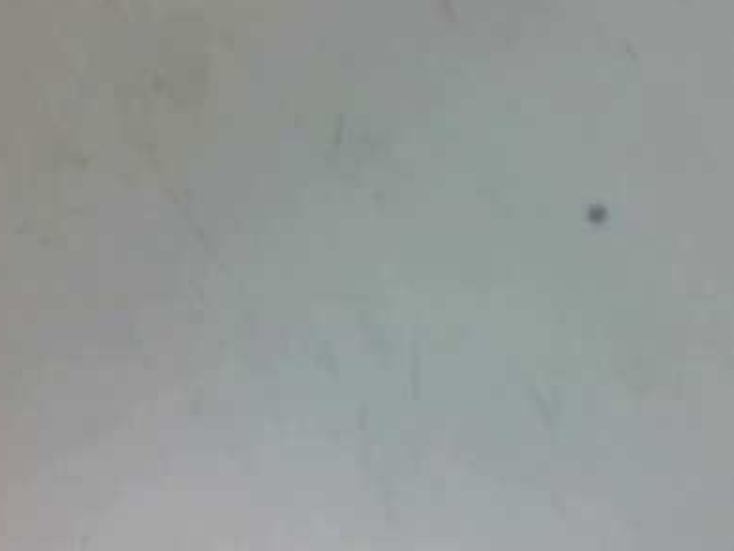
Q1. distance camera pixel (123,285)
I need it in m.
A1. 0.225 m

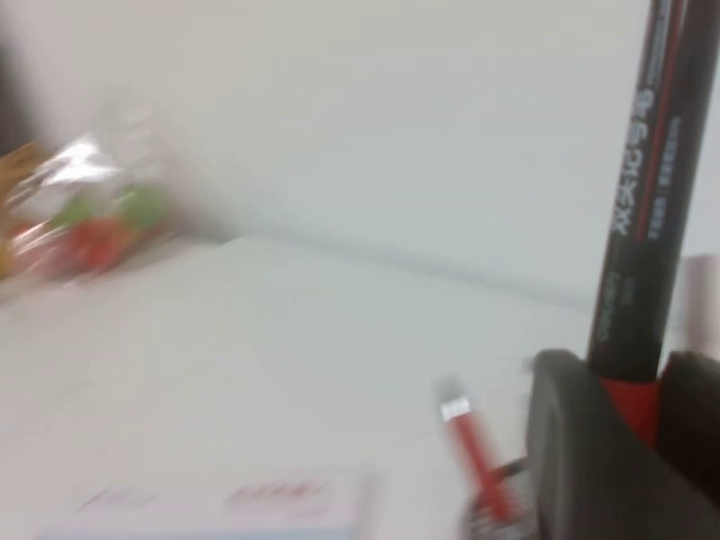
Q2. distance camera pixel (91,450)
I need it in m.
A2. 0.506 m

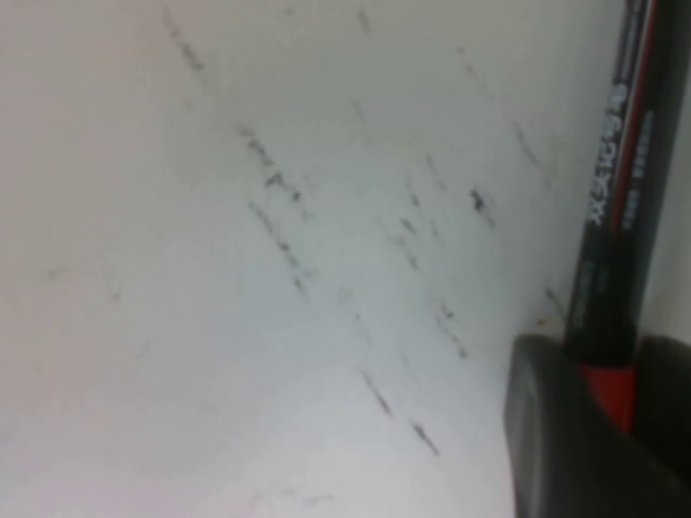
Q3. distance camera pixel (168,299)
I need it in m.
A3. 0.107 m

